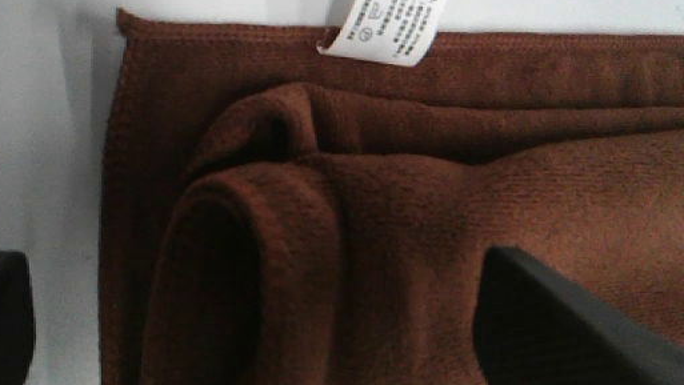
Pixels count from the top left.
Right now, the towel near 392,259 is 2.7cm from the gripper tips.
